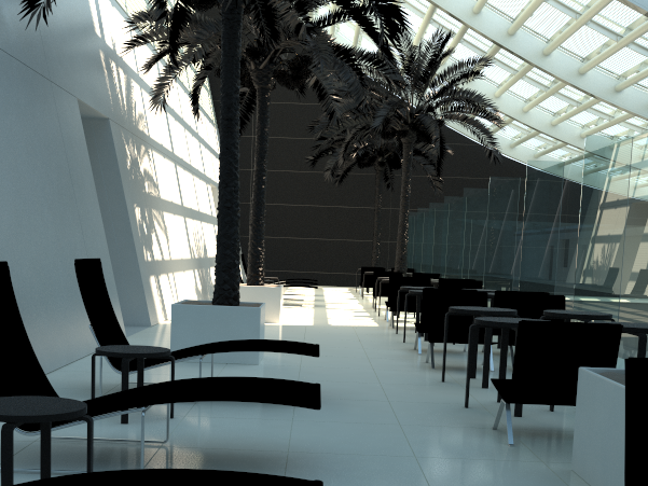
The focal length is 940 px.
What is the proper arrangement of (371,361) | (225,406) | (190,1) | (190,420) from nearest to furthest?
(190,420) < (225,406) < (371,361) < (190,1)

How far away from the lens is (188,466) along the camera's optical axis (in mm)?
5415

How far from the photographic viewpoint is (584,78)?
23078mm

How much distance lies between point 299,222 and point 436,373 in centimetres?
2552

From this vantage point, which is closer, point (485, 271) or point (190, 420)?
point (190, 420)

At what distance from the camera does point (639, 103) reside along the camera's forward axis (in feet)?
75.7

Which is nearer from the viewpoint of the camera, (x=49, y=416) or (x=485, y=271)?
(x=49, y=416)

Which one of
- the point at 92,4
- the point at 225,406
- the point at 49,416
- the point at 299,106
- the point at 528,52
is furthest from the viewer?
the point at 299,106

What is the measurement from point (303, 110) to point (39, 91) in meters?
25.0

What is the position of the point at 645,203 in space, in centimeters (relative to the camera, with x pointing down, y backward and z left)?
(-39, -989, -330)

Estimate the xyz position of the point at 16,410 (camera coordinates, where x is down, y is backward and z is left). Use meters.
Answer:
(0.76, -4.23, 1.41)

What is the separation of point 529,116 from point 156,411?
23707 mm

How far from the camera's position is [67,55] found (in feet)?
42.2

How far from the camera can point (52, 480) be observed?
11.1 ft

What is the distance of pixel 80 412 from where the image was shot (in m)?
4.30

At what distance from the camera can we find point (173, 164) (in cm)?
2121

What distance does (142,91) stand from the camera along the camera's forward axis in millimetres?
18915

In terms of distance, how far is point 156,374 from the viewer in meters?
9.33

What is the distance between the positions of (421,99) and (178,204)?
7149mm

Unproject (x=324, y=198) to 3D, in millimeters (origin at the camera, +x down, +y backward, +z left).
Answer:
(-1601, -35683, 12)

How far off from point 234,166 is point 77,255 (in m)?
2.15

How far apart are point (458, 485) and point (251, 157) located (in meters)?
31.0
